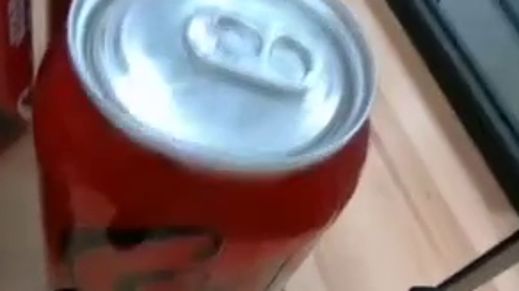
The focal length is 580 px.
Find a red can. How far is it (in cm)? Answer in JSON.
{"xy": [212, 153], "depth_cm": 9.2}
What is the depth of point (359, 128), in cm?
10.2
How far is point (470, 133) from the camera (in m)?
0.352
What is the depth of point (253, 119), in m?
0.097
